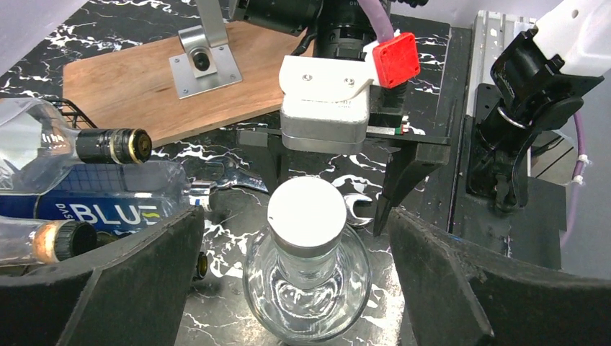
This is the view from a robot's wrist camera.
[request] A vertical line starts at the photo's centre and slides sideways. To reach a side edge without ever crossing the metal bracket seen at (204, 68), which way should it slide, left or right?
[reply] right
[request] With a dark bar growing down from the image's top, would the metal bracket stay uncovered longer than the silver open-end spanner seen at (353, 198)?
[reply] no
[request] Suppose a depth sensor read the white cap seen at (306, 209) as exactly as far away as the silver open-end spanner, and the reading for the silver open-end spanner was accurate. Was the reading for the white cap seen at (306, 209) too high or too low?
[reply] too high
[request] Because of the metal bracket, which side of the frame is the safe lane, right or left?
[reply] right
